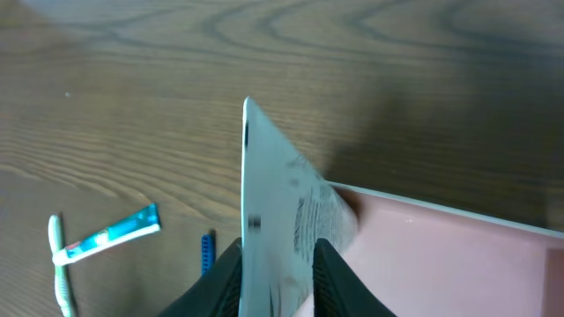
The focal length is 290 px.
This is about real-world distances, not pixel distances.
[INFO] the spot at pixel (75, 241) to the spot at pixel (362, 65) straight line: 41.5 cm
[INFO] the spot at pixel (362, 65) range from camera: 30.5 cm
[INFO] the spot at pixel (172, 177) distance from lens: 34.5 cm
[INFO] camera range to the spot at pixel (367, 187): 27.2 cm
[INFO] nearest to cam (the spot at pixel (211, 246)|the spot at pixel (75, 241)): the spot at pixel (211, 246)
